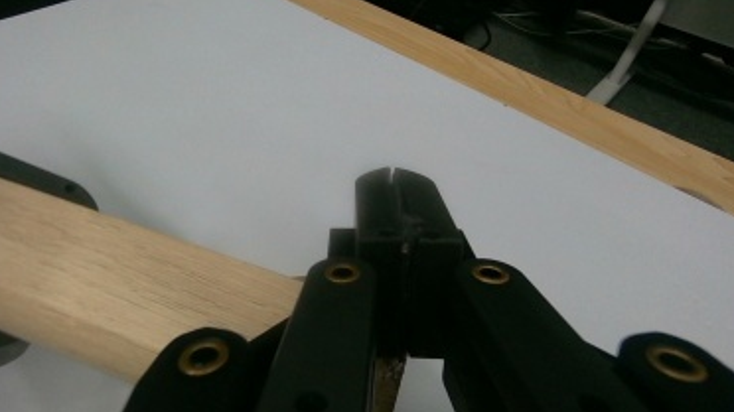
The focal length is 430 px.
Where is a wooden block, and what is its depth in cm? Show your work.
Position in the image: (54, 271)
Edge pixels: (77, 355), (123, 221)
Apparent size = √((123 − 77)² + (355 − 221)²) = 142 px
Real size ≈ 2.9 cm
Depth = focal length × real size ÷ apparent size = 430 × 2.9 ÷ 142 = 8.8 cm
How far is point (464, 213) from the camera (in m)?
0.27
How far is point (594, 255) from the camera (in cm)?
25.5
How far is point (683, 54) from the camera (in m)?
1.69
